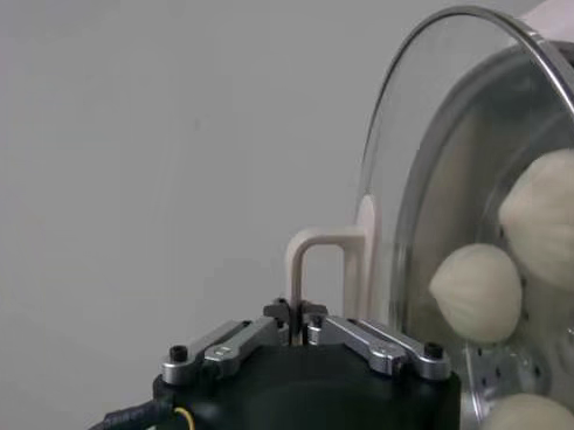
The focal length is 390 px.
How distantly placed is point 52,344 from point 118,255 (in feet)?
0.56

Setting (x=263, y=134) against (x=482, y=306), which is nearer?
(x=482, y=306)

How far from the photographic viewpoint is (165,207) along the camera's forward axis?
52.6 cm

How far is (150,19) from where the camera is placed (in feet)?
1.66

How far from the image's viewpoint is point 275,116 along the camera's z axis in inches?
20.38

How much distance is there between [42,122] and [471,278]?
1.816 ft

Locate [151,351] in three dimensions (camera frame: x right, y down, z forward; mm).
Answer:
(-197, 197, 546)

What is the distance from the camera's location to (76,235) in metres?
0.53

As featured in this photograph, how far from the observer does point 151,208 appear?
1.725 feet

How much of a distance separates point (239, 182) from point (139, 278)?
19.6cm

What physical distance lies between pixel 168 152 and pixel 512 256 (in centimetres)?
41.9

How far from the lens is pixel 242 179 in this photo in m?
0.52

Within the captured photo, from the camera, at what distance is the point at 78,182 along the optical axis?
522 mm

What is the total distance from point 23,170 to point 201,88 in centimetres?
27.4

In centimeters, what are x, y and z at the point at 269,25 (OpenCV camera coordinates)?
(-2.4, -25.1, 50.9)

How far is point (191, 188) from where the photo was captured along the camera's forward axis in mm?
524

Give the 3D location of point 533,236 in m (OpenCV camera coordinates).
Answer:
(0.129, 0.011, 0.203)

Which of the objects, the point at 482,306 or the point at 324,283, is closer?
the point at 482,306

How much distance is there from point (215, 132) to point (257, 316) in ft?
0.86

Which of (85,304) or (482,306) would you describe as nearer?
(482,306)

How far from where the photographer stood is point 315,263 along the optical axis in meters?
0.54
